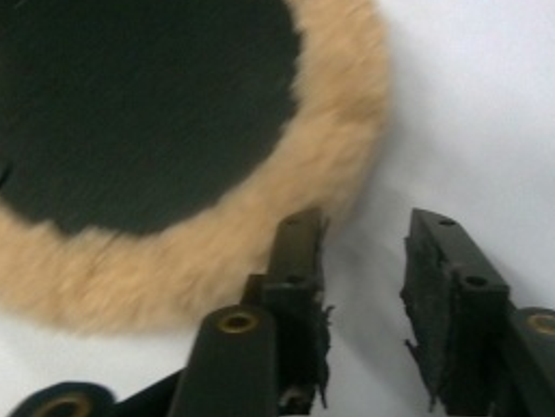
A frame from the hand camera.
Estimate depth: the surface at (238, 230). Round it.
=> ~11 cm.
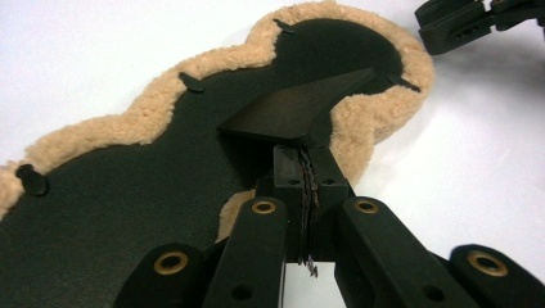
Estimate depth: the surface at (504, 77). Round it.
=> ~23 cm.
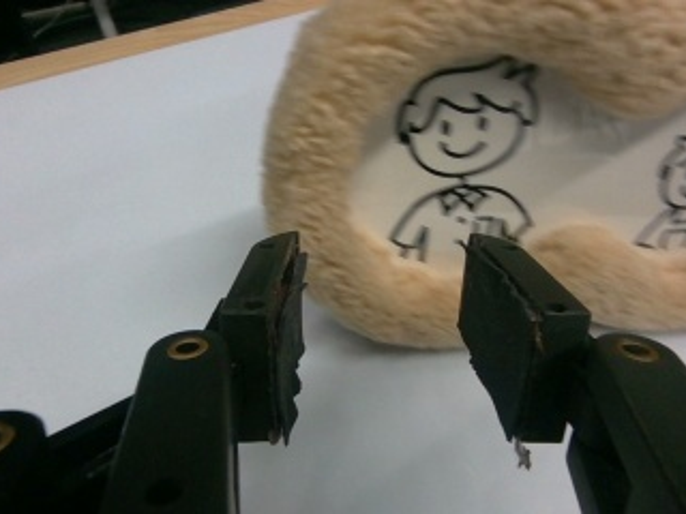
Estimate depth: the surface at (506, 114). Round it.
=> ~14 cm.
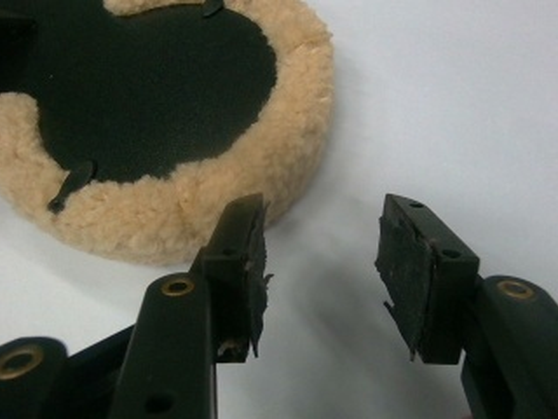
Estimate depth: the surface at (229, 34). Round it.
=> ~15 cm.
